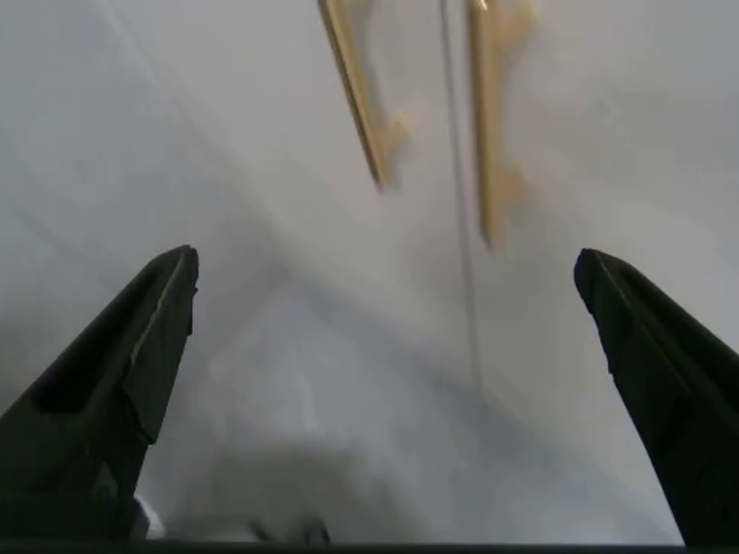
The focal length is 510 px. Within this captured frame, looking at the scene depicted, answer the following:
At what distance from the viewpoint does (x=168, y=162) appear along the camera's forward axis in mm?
594

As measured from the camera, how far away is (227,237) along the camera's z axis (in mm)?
730

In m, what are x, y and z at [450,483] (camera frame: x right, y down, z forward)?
(0.120, 0.308, 0.755)

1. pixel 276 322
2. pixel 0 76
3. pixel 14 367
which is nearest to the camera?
pixel 0 76

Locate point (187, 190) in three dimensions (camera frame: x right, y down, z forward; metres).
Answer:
(-0.230, -0.110, 0.632)

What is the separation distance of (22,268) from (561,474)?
29.30 inches

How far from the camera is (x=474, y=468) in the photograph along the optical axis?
754 mm

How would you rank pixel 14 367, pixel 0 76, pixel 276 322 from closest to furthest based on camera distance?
pixel 0 76 → pixel 14 367 → pixel 276 322

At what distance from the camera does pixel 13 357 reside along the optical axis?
625 mm

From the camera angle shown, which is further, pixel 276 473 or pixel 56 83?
pixel 276 473

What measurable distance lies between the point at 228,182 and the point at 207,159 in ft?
0.162

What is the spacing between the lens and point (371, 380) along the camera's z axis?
85.7 centimetres

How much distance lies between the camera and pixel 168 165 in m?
0.596

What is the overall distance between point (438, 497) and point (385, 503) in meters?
0.080

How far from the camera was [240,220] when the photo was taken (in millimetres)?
730

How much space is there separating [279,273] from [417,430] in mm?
347

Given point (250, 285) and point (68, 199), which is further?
point (250, 285)

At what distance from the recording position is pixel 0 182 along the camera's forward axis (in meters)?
0.483

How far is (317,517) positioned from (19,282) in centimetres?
53.8

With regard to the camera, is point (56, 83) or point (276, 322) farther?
point (276, 322)

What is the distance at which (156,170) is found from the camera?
0.588 m

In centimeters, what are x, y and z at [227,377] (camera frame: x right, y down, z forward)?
(-26.7, 19.0, 94.4)

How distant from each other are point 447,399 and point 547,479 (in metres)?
0.180
